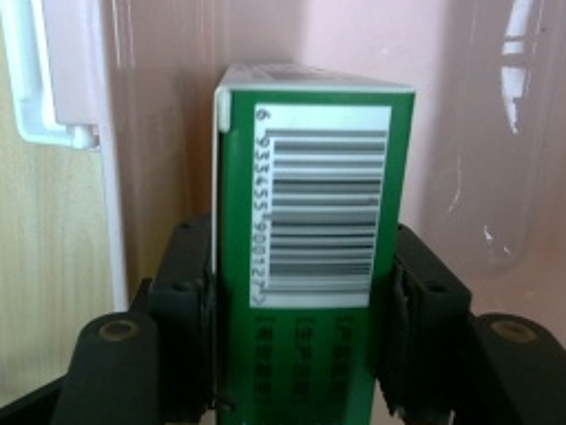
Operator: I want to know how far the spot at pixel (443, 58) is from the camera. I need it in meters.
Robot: 0.205
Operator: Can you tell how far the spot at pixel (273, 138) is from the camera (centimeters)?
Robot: 7.4
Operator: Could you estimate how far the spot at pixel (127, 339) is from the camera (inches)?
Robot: 2.6
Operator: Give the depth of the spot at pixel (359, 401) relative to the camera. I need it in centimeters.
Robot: 8.9
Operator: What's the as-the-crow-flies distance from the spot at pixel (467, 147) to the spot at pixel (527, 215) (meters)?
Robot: 0.043
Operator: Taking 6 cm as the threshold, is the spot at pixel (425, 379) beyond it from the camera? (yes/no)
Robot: yes
